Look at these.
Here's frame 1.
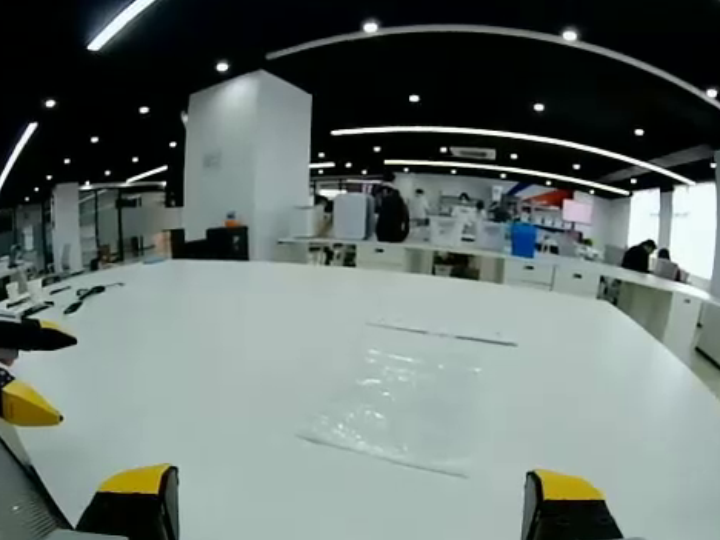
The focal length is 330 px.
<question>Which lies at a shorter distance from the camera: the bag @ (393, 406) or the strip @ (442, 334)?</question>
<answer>The bag.</answer>
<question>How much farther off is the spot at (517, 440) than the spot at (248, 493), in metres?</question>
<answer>Approx. 0.072 m.</answer>
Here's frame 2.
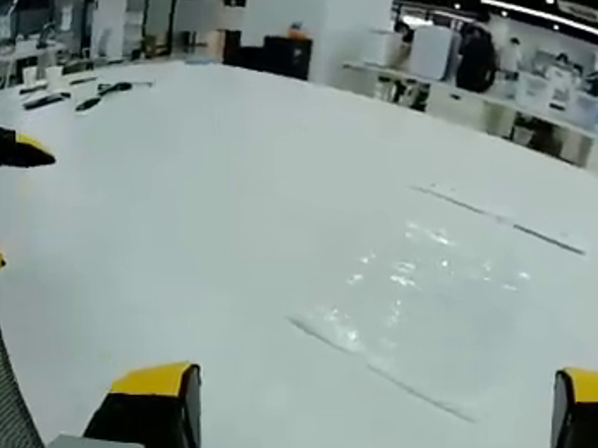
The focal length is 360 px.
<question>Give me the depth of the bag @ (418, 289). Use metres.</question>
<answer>Approx. 0.343 m.</answer>
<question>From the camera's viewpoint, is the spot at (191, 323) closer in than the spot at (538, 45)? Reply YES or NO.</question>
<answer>YES.</answer>
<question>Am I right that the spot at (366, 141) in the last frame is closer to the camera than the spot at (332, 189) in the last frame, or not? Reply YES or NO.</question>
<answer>NO.</answer>
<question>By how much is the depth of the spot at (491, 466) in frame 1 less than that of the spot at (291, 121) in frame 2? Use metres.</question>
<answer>0.598 m.</answer>
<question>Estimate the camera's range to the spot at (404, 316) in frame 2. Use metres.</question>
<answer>Approx. 0.308 m.</answer>
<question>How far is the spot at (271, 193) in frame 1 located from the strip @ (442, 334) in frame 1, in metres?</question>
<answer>Approx. 3.001 m.</answer>
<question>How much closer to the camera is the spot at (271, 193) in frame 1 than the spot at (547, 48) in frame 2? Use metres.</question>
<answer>1.284 m.</answer>
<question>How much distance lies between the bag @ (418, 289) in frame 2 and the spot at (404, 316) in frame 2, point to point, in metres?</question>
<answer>Approx. 0.046 m.</answer>
